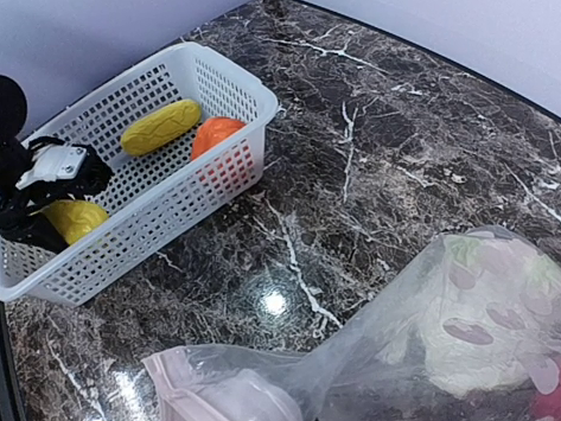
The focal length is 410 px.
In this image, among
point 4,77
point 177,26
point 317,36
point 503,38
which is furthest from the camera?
point 177,26

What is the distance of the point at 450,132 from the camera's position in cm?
44.9

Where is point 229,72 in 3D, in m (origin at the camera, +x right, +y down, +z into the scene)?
(-0.059, -0.158, 0.448)

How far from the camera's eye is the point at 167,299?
400 mm

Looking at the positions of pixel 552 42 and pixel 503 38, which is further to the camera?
pixel 503 38

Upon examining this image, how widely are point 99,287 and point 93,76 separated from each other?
56.1cm

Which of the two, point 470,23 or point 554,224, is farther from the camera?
point 470,23

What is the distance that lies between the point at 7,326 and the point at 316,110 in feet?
1.62

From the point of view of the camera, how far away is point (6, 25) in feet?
2.00

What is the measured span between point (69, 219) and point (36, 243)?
4.4 centimetres

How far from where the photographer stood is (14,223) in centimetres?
33.9

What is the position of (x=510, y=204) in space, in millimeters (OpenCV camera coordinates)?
(235, -5, 371)

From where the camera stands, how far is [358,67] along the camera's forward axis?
1.869 feet

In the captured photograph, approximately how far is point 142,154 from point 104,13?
417mm

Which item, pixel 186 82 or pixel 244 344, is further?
pixel 186 82

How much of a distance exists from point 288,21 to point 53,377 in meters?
0.69

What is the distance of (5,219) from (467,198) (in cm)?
46.1

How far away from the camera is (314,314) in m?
0.35

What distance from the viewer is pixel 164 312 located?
391 millimetres

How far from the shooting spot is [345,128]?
0.49m

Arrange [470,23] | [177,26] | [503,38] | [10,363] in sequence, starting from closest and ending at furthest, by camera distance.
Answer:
[10,363] < [503,38] < [470,23] < [177,26]

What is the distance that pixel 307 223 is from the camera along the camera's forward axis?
41.9 centimetres

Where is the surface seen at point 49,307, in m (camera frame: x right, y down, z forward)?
(-0.279, 0.118, 0.427)
